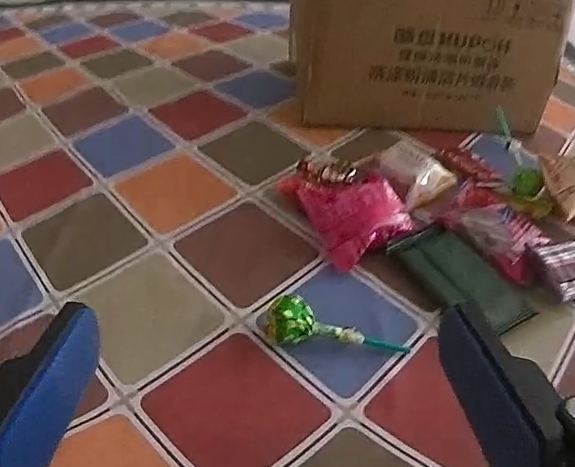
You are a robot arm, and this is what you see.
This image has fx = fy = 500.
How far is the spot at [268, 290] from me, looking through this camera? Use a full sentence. Seen from the camera, the spot at [268, 290] lies at a depth of 11.0 inches.
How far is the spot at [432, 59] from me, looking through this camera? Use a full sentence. Seen from the camera, the spot at [432, 59] lies at a depth of 14.5 inches.
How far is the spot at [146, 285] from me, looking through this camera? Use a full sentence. Seen from the camera, the spot at [146, 285] lies at a depth of 10.9 inches.
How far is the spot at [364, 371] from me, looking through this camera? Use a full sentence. Seen from the camera, the spot at [364, 371] lies at a depth of 9.6 inches.
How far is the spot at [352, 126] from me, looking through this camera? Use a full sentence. Seen from the camera, the spot at [352, 126] lies at a depth of 16.3 inches.
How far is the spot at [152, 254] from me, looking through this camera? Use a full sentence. Seen from the camera, the spot at [152, 254] lies at a depth of 11.7 inches.
